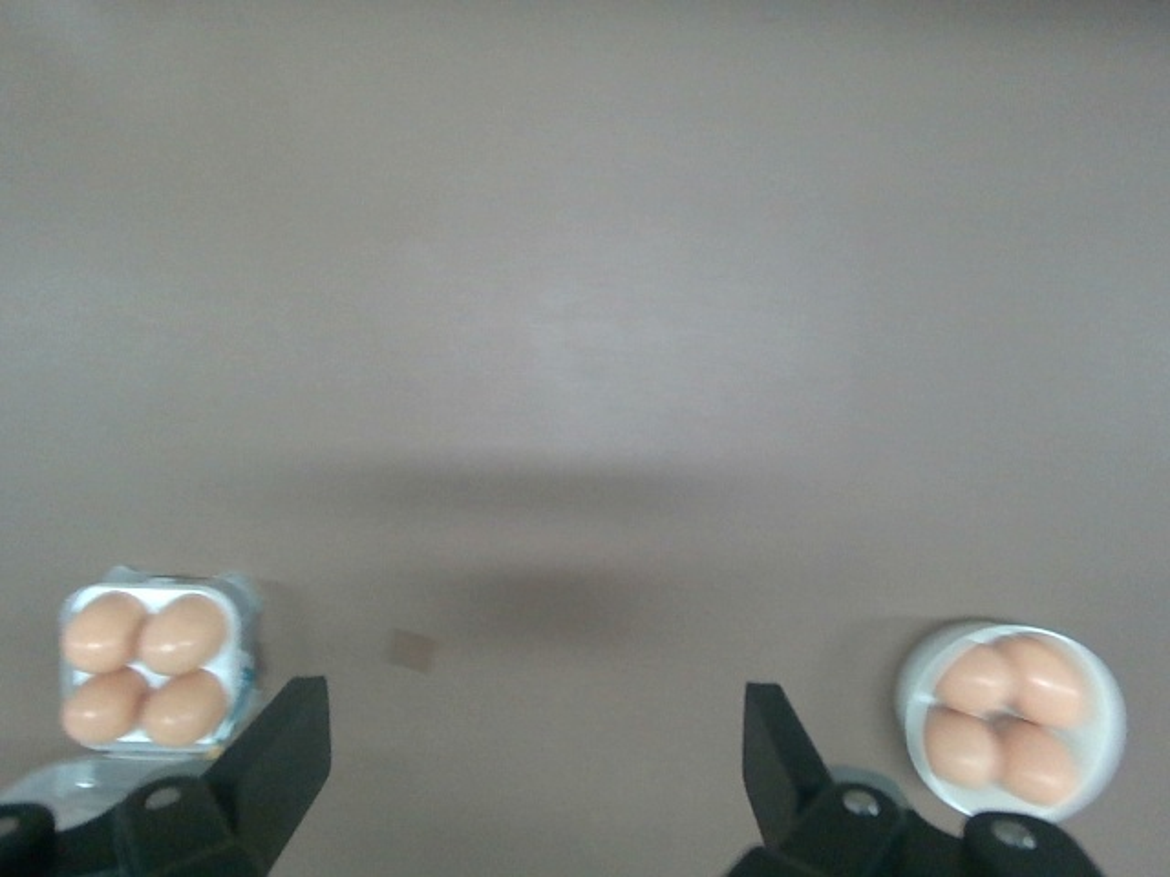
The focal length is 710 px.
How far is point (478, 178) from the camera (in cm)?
43.6
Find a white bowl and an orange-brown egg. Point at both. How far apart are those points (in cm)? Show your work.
White bowl: pixel (1094, 744), depth ≈ 41.8 cm
Orange-brown egg: pixel (99, 713), depth ≈ 39.7 cm
Gap across the image ≈ 57.9 cm
Depth gap = 41.8 − 39.7 = 2.1 cm
Straight-line distance = √(gap across the image² + depth gap²) = √(57.9² + 2.1²) = 57.9 cm
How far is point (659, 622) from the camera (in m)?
0.452
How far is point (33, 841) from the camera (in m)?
0.097
